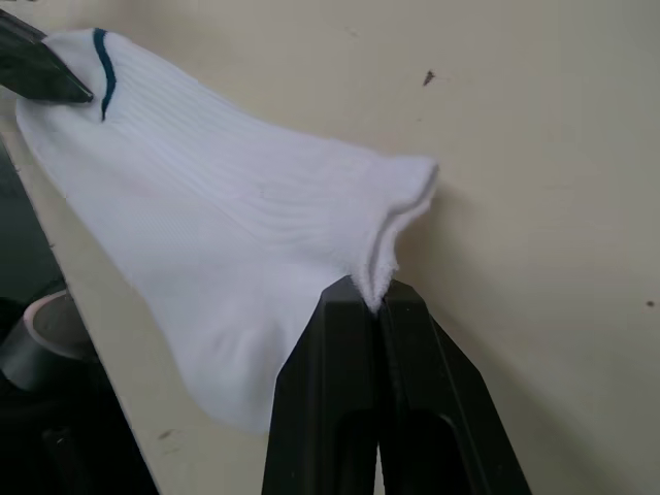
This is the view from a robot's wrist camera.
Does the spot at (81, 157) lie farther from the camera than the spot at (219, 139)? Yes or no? Yes.
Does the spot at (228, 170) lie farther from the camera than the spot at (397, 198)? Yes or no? Yes.
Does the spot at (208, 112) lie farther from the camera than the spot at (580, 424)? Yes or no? Yes.
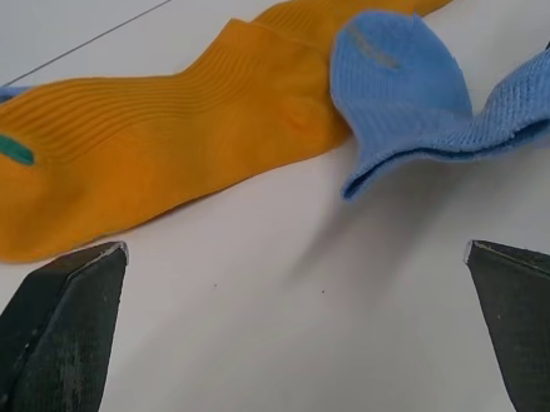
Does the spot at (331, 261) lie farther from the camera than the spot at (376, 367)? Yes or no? Yes.
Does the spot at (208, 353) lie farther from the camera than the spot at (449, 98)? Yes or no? No.
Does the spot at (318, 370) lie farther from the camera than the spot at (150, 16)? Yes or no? No.
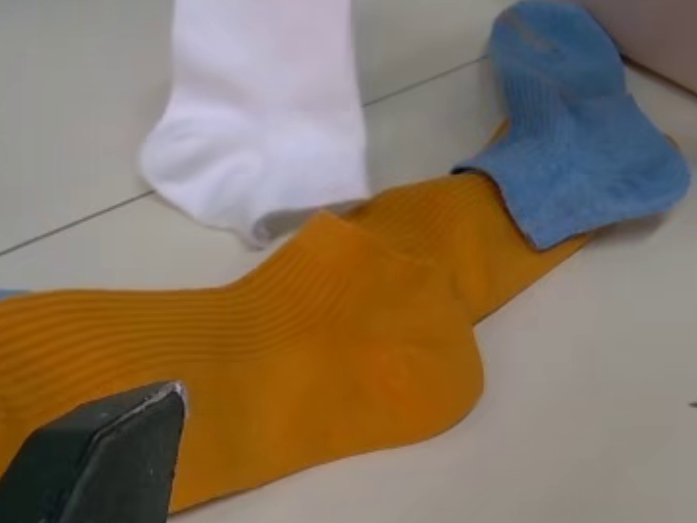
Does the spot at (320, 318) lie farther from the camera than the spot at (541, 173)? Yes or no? No.
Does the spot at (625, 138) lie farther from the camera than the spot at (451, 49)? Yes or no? No.
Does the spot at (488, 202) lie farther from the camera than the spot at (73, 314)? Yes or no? Yes.
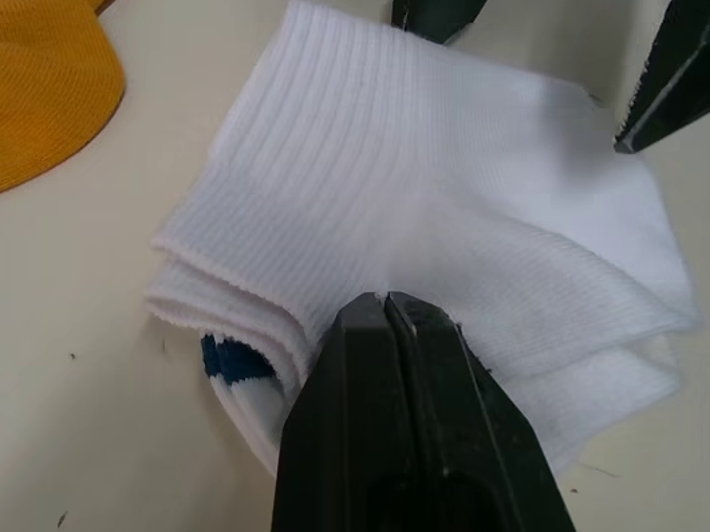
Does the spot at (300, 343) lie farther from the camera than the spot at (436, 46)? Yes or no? No.
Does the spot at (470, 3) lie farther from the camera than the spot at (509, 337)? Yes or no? Yes.
